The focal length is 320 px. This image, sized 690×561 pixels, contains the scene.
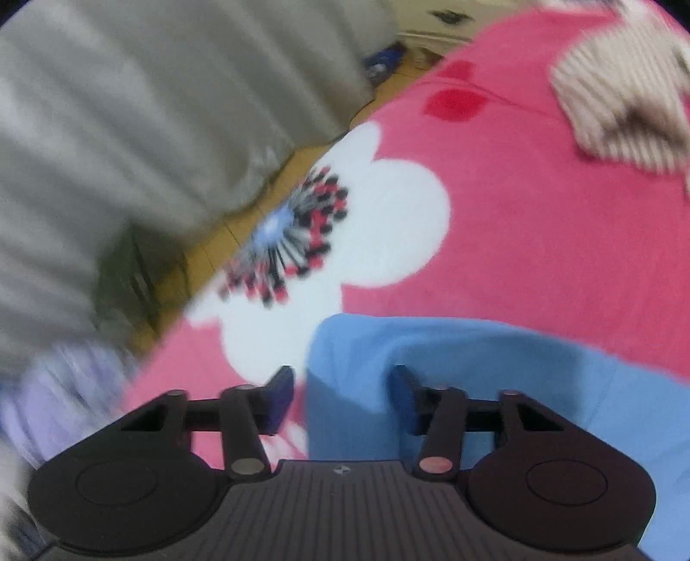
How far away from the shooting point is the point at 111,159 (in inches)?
28.56

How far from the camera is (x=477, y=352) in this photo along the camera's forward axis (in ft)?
0.55

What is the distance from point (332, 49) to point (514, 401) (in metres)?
1.11

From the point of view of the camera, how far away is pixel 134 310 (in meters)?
1.10

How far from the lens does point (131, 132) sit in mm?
704

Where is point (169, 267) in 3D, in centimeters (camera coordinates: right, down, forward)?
(-70.3, -12.1, 115.9)

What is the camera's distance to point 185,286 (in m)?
1.11

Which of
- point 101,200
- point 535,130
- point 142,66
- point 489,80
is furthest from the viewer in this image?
point 101,200

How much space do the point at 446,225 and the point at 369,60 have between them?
3.718 feet

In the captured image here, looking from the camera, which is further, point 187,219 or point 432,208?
point 187,219

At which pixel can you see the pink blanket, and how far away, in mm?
[539,225], 175 mm

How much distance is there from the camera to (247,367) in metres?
0.23

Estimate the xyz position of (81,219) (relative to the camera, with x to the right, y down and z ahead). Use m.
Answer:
(-0.899, -0.269, 0.807)

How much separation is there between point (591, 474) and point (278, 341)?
205 millimetres

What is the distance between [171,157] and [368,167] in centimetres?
87.2

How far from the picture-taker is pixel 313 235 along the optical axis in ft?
0.80

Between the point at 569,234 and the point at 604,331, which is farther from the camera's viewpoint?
the point at 569,234

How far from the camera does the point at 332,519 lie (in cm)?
4.3
